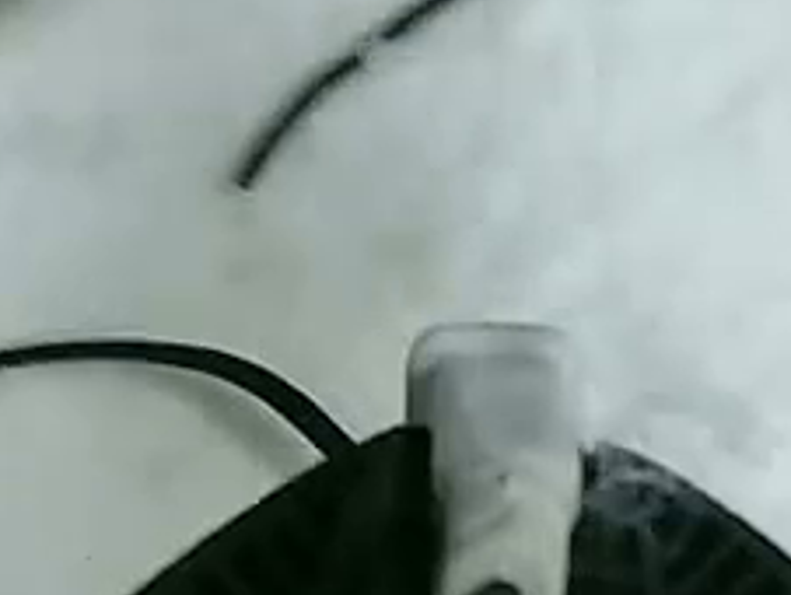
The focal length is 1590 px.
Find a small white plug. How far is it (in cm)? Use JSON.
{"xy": [488, 393], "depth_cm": 13.3}
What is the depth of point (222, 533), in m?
0.12
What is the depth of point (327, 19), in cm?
28.2
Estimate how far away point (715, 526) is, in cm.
12.4
